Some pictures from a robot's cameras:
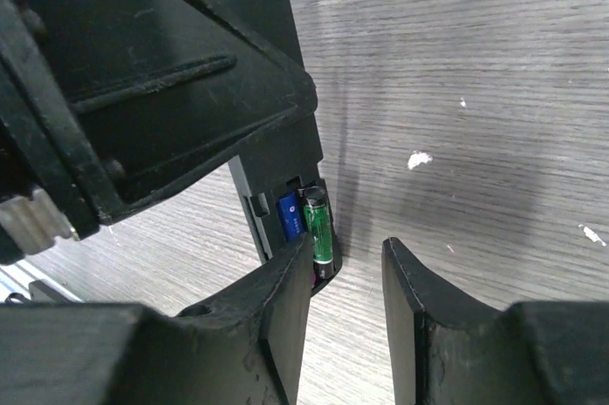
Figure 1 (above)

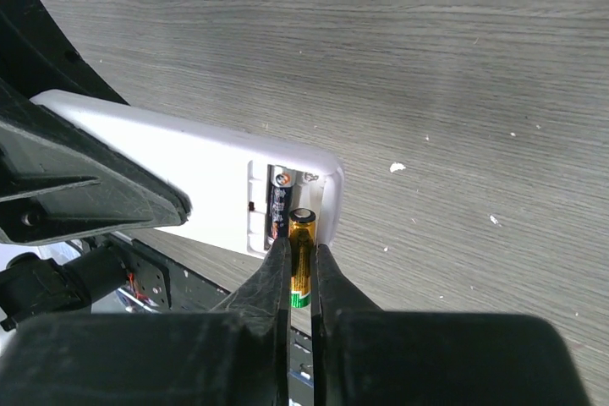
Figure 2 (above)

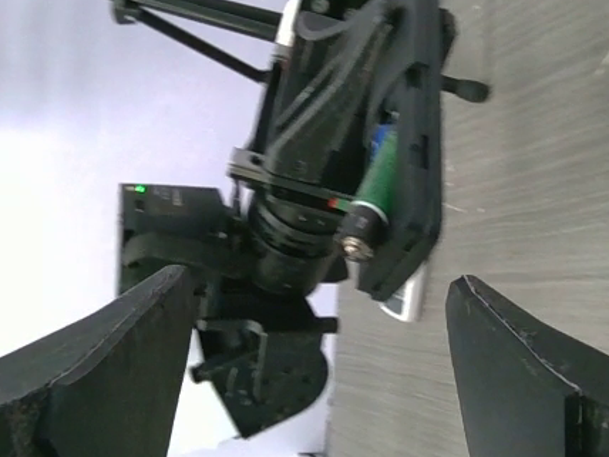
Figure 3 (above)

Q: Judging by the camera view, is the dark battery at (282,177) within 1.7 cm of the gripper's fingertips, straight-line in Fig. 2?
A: no
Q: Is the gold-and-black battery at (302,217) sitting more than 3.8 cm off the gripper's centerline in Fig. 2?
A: no
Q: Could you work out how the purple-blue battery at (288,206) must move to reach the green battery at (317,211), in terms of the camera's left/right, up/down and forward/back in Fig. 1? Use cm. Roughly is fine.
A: 1 right; 0 down; 1 forward
